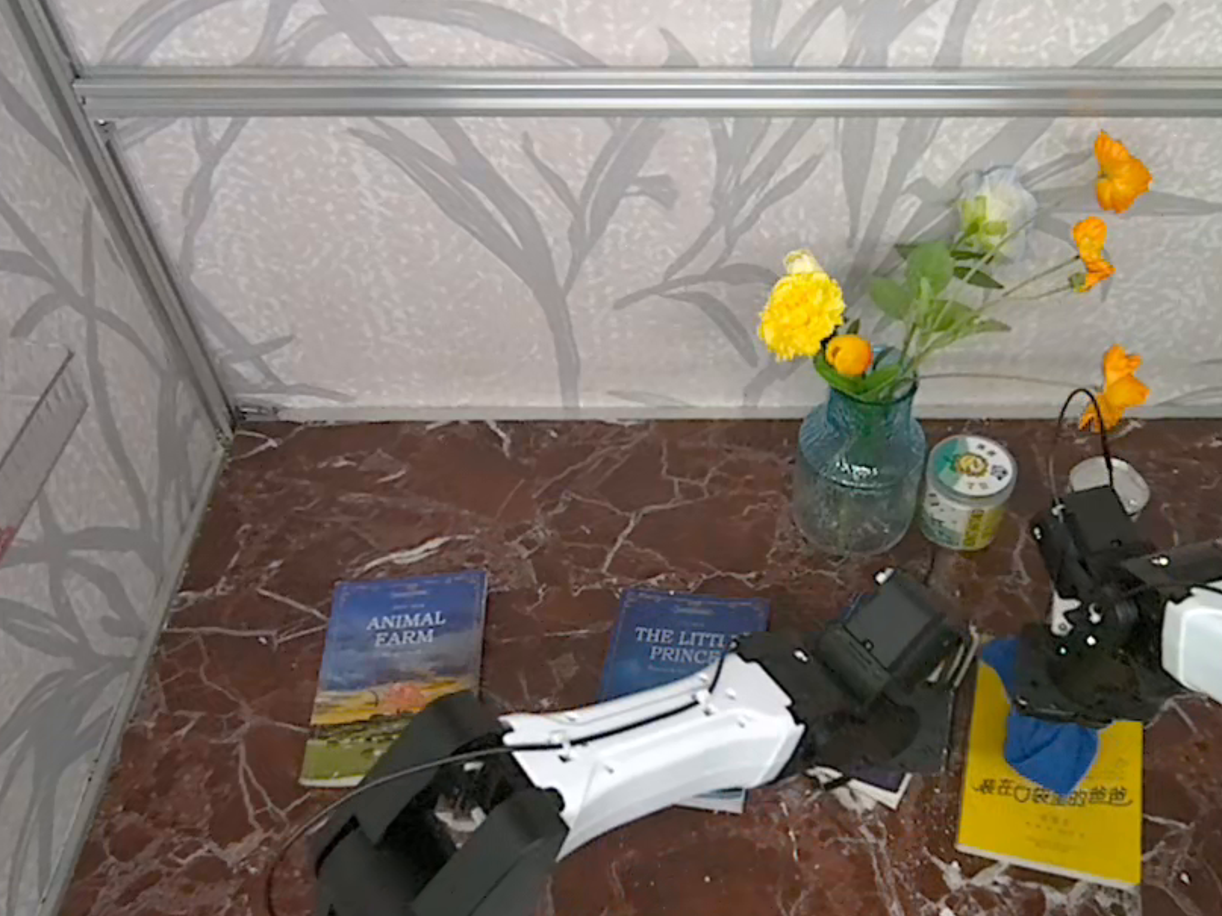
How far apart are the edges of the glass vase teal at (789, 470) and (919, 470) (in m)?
0.121
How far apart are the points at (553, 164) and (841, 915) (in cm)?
70.8
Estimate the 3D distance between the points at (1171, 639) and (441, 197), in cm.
76.9
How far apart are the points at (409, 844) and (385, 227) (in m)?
0.733
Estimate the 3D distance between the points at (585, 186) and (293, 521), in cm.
45.3
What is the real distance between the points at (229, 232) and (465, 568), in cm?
40.1
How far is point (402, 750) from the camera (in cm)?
52.0
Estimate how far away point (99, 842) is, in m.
0.928
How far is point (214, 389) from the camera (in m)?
1.221
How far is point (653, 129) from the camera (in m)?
1.014
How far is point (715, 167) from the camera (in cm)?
104.9
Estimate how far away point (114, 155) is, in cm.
99.6
